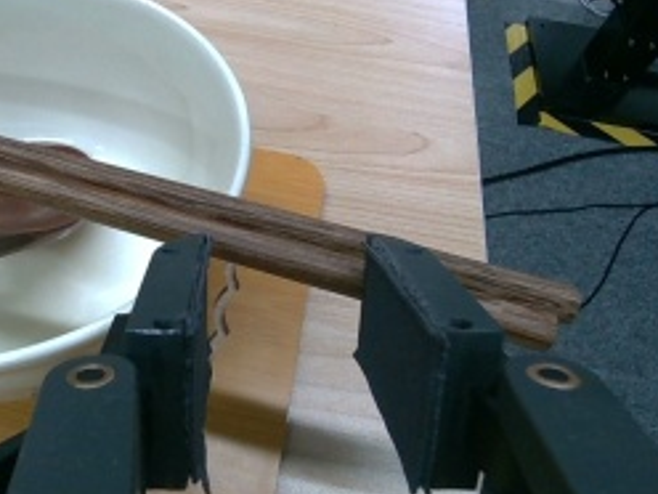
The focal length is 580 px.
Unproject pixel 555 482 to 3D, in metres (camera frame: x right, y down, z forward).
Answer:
(0.021, 0.023, 0.059)

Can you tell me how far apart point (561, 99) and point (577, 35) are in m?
0.23

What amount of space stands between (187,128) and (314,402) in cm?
9.0

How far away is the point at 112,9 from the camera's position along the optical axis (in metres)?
0.16

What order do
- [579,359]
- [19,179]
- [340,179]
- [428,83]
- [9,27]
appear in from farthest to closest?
1. [579,359]
2. [428,83]
3. [340,179]
4. [9,27]
5. [19,179]

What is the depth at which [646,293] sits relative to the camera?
1.03m

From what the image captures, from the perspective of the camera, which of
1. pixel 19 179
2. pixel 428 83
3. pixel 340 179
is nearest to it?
pixel 19 179

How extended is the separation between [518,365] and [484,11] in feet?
4.83

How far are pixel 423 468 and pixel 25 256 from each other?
14.4cm

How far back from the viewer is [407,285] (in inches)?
3.41

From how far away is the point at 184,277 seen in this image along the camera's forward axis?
0.271 ft

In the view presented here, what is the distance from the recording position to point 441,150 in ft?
0.81

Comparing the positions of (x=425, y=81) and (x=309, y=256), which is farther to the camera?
(x=425, y=81)

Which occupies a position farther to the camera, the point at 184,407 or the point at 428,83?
the point at 428,83

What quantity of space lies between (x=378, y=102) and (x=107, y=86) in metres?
0.12

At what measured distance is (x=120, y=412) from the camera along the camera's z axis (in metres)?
0.06

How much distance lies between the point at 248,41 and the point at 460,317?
0.713 ft

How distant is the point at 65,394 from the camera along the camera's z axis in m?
0.06

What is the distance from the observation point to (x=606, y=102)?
1.26 metres

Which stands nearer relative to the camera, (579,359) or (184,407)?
(184,407)

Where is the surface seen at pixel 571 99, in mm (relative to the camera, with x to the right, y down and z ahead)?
(480, -297, 1245)

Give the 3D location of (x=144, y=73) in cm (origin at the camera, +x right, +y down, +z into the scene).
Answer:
(-5.6, -5.3, 16.7)

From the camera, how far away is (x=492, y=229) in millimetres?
1045
